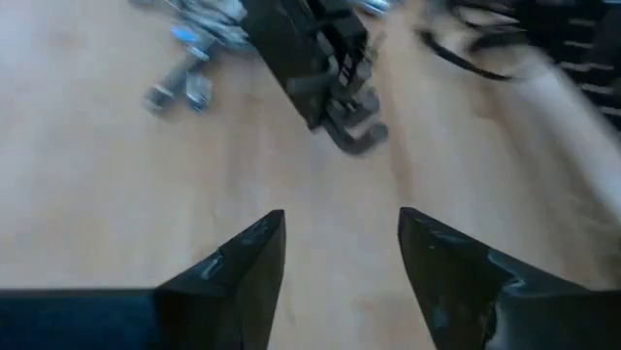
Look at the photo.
The distance from the camera to the holder seen at (310, 58) is 6 inches.
The camera sees the spot at pixel (333, 103) at a depth of 6 inches.
For the spot at pixel (243, 93) versus the spot at pixel (64, 192), the deeper object is the spot at pixel (243, 93).
Measured from the camera, the spot at pixel (287, 255) is 7 inches away.
